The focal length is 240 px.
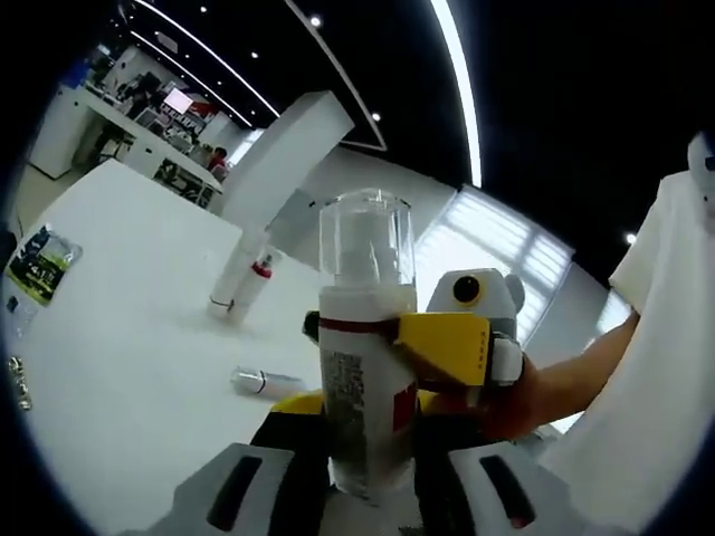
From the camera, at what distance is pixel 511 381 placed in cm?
9.9

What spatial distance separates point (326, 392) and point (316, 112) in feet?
10.38

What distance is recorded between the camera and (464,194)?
2.79 meters

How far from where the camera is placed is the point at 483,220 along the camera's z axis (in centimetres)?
262.9

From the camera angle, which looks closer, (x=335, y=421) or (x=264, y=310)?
(x=335, y=421)

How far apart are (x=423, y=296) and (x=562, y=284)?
5.786 ft

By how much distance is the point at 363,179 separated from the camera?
329.8cm

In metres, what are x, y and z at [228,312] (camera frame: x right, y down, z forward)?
(-0.266, 0.055, 0.390)

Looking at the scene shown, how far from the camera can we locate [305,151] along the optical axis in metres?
2.58

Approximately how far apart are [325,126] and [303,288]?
8.346 feet

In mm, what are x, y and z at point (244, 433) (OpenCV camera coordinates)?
(-151, 183, 214)

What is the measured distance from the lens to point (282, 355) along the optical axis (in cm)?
44.5

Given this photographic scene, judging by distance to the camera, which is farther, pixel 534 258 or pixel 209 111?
pixel 209 111

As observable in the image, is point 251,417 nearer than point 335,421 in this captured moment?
No

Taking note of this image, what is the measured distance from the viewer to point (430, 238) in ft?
9.13

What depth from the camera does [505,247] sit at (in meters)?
2.47

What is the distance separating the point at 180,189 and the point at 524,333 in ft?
16.75
